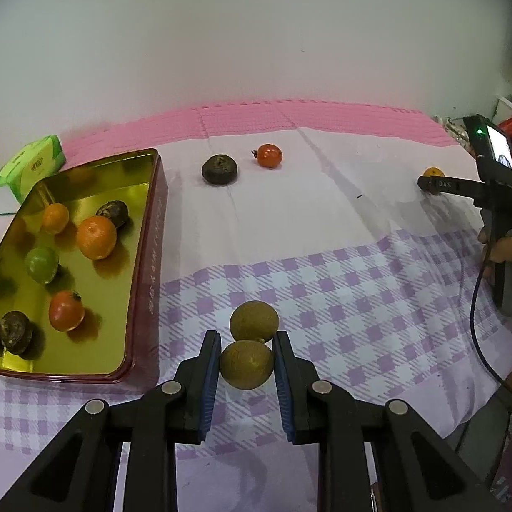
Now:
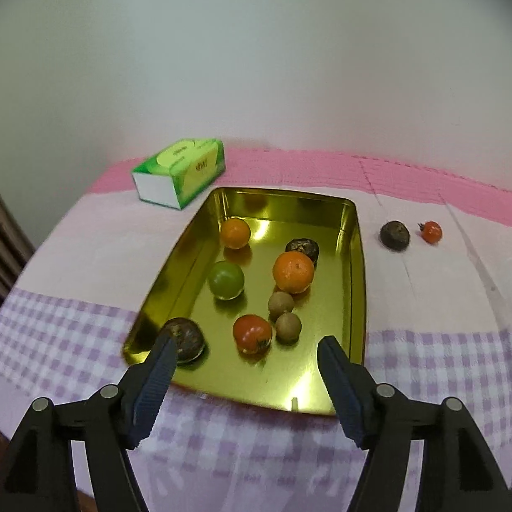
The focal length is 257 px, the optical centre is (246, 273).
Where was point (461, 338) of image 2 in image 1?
[315, 259]
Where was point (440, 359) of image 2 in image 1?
[284, 290]
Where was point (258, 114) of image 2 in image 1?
[92, 97]
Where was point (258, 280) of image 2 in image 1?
[75, 256]
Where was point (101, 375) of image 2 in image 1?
out of view
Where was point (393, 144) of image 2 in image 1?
[236, 86]
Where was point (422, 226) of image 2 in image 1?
[255, 152]
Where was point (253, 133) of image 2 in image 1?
[91, 117]
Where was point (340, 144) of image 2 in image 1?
[177, 102]
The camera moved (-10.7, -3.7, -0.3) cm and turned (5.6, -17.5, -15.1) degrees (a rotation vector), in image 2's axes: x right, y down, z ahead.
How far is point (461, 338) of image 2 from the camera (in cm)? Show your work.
In image 1: (315, 259)
Lens distortion: too large to triangulate
Estimated depth ≈ 19.5 cm
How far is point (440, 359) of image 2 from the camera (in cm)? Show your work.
In image 1: (284, 290)
Lens distortion: too large to triangulate
Estimated depth ≈ 18.6 cm
